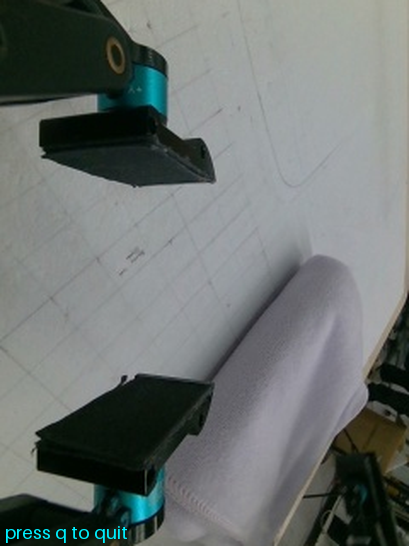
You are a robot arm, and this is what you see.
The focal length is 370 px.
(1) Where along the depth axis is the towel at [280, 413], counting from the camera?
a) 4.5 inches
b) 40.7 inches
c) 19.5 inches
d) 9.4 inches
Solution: d)
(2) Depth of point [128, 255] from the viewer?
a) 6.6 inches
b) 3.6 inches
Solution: a)
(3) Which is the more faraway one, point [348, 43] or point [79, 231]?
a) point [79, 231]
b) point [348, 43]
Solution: b)
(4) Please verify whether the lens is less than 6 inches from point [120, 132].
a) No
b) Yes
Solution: b)
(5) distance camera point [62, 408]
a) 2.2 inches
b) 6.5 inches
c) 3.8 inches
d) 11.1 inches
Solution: b)
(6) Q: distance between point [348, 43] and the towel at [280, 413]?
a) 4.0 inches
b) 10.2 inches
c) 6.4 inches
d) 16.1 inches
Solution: b)
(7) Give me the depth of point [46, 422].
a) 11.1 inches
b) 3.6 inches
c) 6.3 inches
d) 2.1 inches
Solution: c)
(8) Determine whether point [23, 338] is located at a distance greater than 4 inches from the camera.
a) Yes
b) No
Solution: a)
